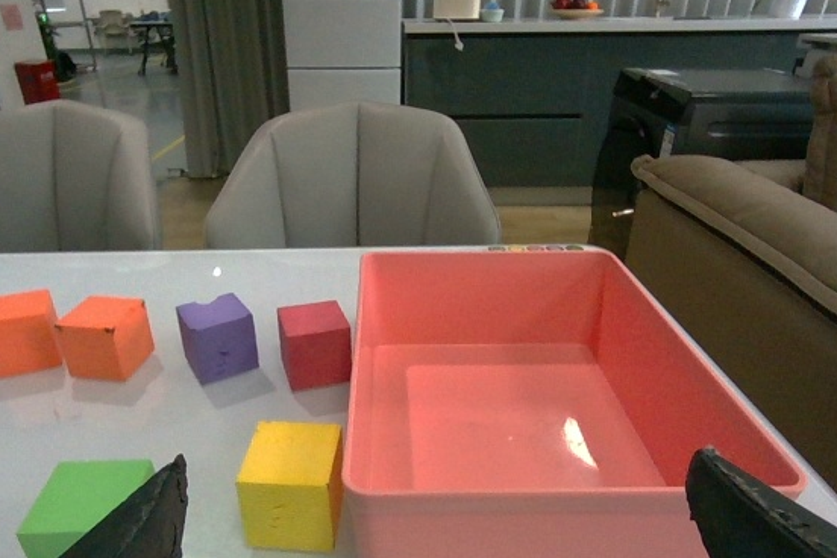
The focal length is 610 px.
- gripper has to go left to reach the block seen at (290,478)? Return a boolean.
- True
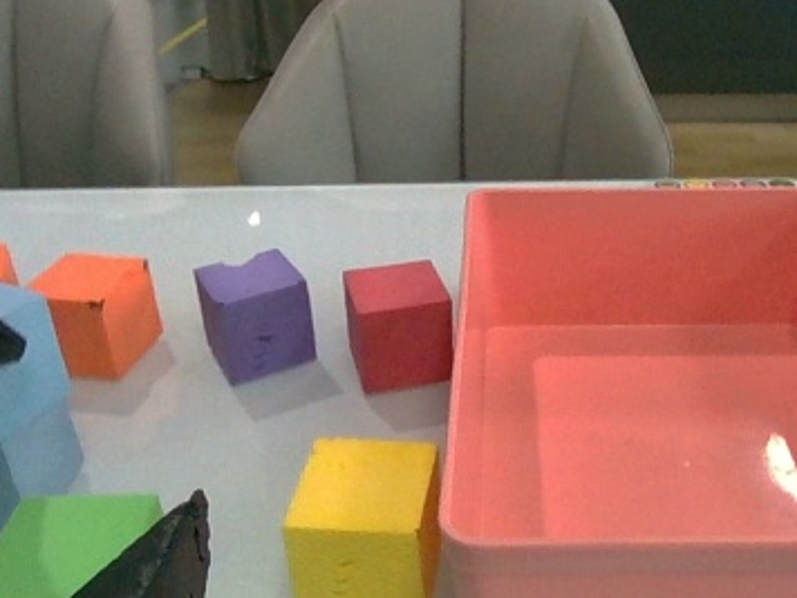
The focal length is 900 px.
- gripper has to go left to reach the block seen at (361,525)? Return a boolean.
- True
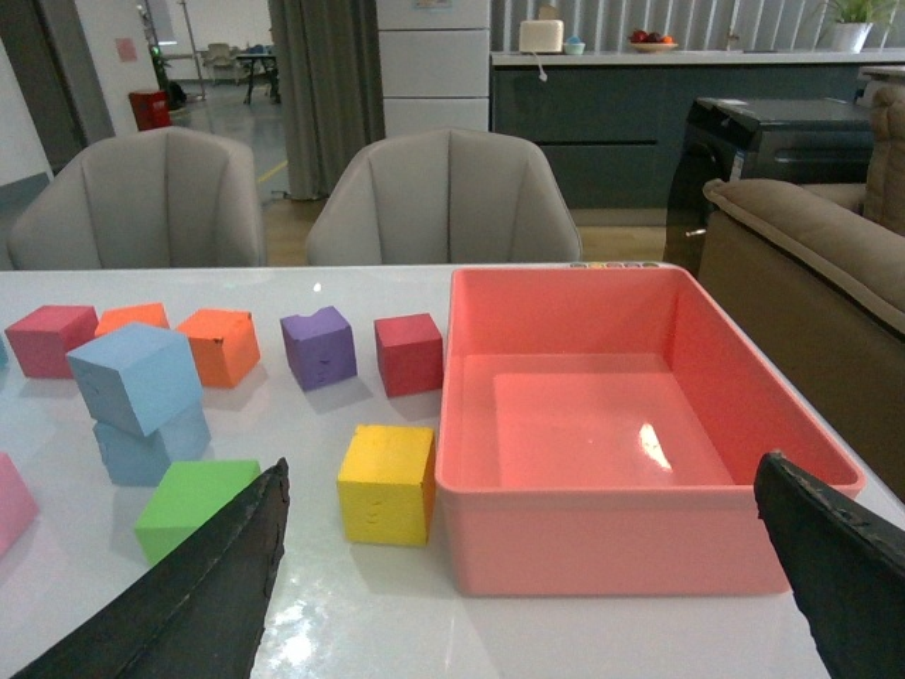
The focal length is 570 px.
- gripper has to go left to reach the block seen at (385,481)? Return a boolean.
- True
